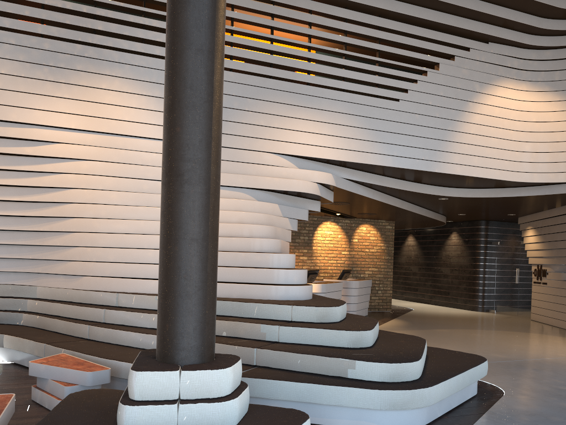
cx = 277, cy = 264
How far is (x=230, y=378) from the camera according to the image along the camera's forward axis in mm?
2955

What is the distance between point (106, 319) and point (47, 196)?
69.9 inches

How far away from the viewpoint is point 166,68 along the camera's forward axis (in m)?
3.04

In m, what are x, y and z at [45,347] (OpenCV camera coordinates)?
(-2.53, 0.90, 5.30)

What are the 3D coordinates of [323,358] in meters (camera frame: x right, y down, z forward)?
(0.40, 0.80, 4.22)

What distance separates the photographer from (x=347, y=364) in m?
4.13

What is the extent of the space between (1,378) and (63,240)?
178 cm

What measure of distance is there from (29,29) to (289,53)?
3.37m

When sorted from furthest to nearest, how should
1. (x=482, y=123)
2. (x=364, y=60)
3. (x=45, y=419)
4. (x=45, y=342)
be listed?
(x=482, y=123), (x=364, y=60), (x=45, y=342), (x=45, y=419)

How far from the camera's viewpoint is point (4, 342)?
578cm

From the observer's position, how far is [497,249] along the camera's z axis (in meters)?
14.2

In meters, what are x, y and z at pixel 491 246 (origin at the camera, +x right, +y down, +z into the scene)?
(6.32, -0.55, 14.40)

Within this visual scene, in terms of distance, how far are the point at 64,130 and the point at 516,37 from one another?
7445 mm

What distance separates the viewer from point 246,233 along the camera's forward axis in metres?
6.15

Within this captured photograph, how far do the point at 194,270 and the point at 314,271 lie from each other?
287 inches

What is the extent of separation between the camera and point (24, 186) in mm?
6072

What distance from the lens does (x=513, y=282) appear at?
44.6ft

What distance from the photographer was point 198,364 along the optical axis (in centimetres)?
297

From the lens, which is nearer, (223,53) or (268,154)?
(223,53)

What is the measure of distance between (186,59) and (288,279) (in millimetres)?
3072

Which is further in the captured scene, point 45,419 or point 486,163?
point 486,163

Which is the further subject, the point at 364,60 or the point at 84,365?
the point at 364,60

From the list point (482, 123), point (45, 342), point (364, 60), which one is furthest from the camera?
point (482, 123)
